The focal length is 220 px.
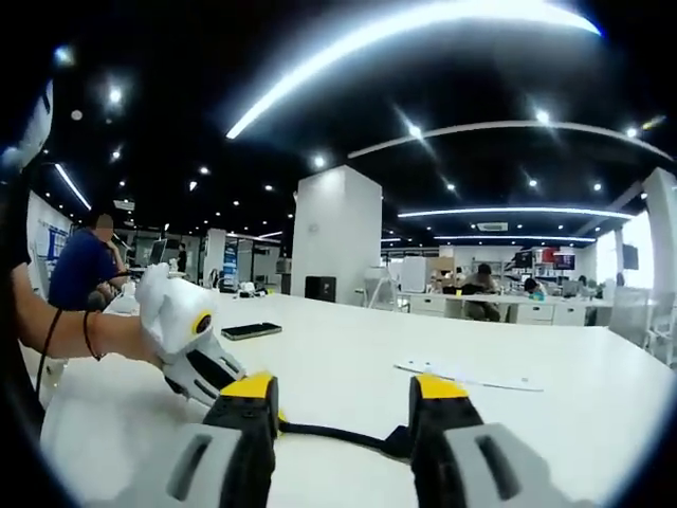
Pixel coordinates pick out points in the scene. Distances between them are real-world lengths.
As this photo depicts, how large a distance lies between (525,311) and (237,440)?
7.501ft

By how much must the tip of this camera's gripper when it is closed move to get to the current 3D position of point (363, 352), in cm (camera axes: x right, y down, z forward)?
(3.7, 12.9, 34.2)

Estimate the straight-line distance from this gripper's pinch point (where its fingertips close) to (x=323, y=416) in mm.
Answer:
161

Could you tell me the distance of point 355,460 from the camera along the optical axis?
15.1cm

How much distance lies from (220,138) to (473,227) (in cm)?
569.6

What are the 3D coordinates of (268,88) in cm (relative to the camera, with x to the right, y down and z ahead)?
(-74.8, -184.7, 160.8)

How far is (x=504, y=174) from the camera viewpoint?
9.120 ft

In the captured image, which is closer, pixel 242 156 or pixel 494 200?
pixel 242 156

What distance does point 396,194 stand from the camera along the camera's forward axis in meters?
4.188

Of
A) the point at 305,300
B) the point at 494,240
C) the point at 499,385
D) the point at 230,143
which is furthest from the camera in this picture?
the point at 494,240

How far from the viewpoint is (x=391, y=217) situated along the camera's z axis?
4.894 m

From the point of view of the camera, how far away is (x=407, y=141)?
2.384 m

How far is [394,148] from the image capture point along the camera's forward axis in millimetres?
2761

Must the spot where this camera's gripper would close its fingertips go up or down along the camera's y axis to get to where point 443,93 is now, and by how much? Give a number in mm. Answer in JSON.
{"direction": "up", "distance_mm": 1862}

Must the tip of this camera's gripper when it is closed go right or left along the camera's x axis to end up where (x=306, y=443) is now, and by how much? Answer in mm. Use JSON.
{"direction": "left", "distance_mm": 47}

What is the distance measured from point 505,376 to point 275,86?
7.305ft

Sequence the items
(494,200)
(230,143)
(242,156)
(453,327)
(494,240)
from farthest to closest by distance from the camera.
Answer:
1. (494,240)
2. (494,200)
3. (242,156)
4. (230,143)
5. (453,327)

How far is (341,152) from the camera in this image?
291.7 centimetres

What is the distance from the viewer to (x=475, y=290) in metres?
2.442

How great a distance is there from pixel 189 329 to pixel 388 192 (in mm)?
4410

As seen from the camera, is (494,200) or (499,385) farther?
(494,200)

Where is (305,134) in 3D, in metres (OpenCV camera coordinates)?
(-0.479, -1.769, 2.503)

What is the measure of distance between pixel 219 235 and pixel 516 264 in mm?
7133

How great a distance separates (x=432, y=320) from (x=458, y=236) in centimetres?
503.3

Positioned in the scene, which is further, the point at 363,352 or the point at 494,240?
the point at 494,240

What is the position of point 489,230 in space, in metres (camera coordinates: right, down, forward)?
(3.813, -1.032, 4.790)

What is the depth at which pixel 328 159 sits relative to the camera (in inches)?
121.05
